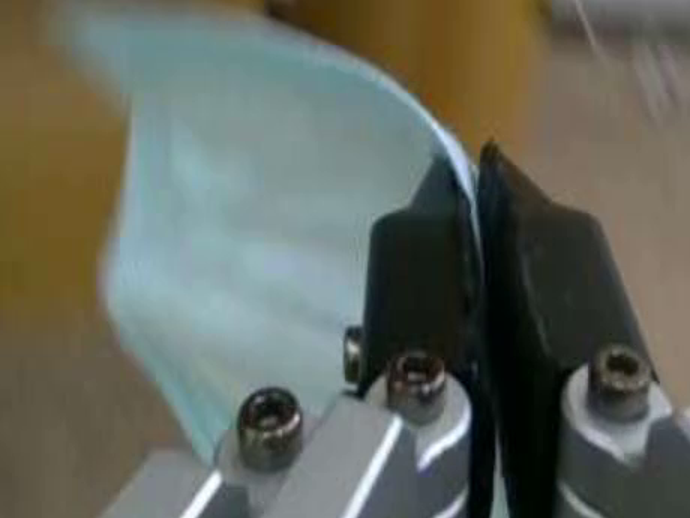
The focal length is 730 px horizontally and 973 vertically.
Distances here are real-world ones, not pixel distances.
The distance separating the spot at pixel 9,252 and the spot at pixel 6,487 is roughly 13.9 centimeters.
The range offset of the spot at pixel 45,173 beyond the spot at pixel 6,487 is 8.2 centimeters.
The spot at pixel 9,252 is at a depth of 50.9 centimeters.
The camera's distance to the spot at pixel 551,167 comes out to 77.7 centimeters.
